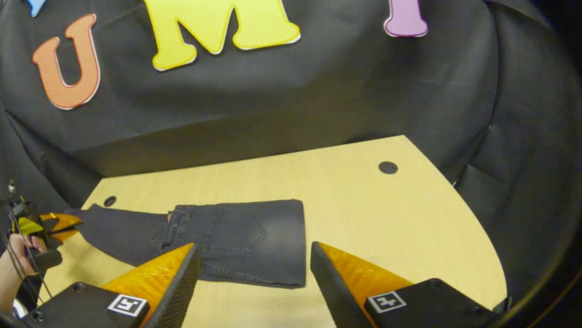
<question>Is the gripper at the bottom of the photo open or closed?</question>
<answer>It is open.</answer>
<question>Compared to the point at (405,235), how much farther from the lens is the point at (337,84)?</question>
<answer>14.1 centimetres</answer>
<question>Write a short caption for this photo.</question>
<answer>Dark folded jeans lie on a light wooden table in front of a black backdrop.</answer>
<question>Checking: how far is the point at (235,1) from my camera right now?</question>
<answer>37.3 centimetres</answer>
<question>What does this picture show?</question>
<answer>A gripper with orange and black fingers faces a pale wooden table holding a pair of folded dark jeans, with another gripper at the left and large colourful letters on a black cloth behind.</answer>
